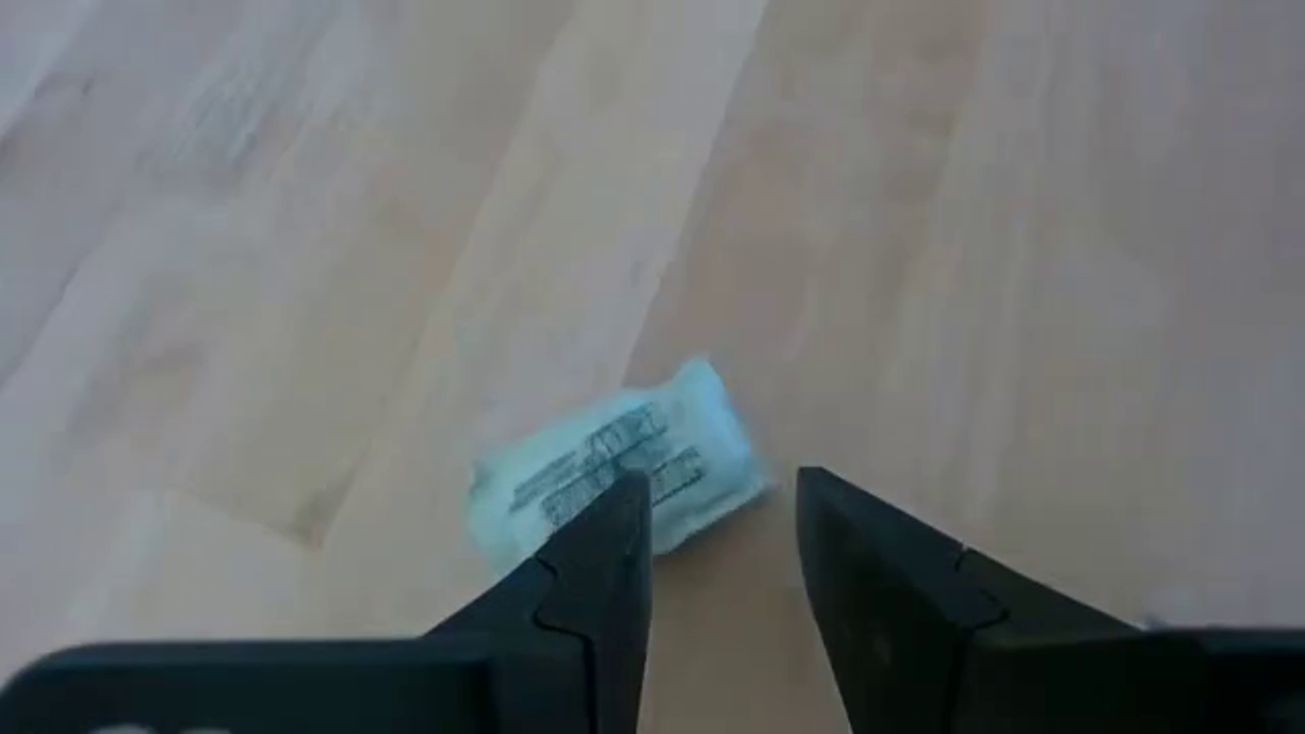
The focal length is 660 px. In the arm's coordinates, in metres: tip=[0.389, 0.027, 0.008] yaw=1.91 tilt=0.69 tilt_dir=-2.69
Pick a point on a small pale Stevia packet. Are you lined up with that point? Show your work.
Small pale Stevia packet: pixel (663, 431)
Spot straight below the gripper: (719, 495)
Error right in the picture ≈ -0.010 m
Error up in the picture ≈ 0.012 m
Picture right, in the arm's axes = (cos(yaw), sin(yaw)) = (cos(1.91), sin(1.91)) = (-0.333, 0.943)
Picture up, in the arm's axes = (-sin(yaw), cos(yaw)) = (-0.943, -0.333)
Move = error right · picture right + error up · picture up = -0.010 · (-0.333, 0.943) + 0.012 · (-0.943, -0.333) = (-0.008, -0.013) m
New position = tip + move = (0.389, 0.027) + (-0.008, -0.013) = (0.381, 0.014) m
Distance to move = √((-0.008)² + (-0.013)²) = 0.015 m
Lined up (within 0.02 m)? 0.015 < 0.02, so yes
